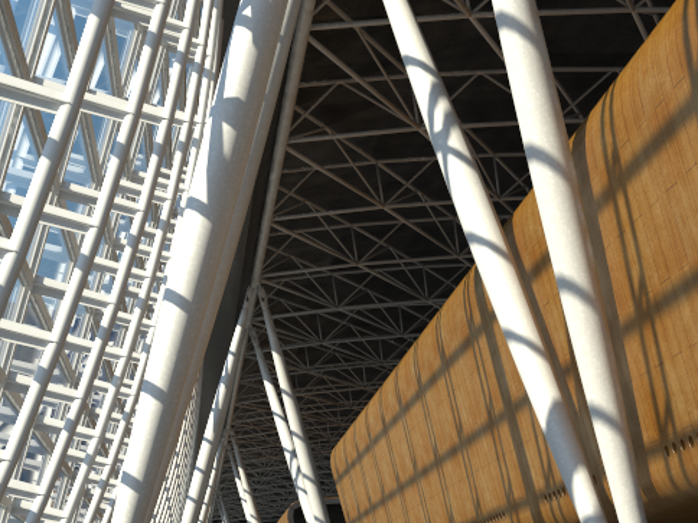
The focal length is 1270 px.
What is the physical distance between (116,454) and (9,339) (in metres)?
8.07

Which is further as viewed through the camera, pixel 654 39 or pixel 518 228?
pixel 518 228

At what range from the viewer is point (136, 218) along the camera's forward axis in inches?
581

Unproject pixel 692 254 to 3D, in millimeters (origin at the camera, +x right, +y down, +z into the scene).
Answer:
(3829, -99, 14147)

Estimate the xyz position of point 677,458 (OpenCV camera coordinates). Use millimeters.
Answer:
(4113, 2433, 15564)

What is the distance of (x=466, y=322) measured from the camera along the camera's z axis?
23.8 m

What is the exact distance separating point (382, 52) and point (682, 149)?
21701mm

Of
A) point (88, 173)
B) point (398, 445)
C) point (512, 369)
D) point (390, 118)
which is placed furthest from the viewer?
point (390, 118)

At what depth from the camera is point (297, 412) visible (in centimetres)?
4794

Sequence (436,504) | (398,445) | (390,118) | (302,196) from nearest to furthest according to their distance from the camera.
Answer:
1. (436,504)
2. (398,445)
3. (390,118)
4. (302,196)

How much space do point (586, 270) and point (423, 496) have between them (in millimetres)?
15697

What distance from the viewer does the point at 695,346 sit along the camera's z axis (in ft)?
47.5

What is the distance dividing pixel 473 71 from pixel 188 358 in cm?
2296

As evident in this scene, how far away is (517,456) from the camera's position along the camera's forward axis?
73.5 ft

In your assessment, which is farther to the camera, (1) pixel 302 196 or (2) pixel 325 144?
(1) pixel 302 196

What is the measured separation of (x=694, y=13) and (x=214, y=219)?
6.08 metres

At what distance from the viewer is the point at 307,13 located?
2837cm

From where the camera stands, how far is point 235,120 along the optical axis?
52.4ft

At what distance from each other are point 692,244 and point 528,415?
7717 mm

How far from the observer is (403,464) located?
107 ft

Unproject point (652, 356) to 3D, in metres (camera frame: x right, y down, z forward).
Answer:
(3.80, 1.16, 15.74)

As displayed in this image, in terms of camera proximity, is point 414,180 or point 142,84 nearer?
point 142,84

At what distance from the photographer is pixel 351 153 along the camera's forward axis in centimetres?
4321
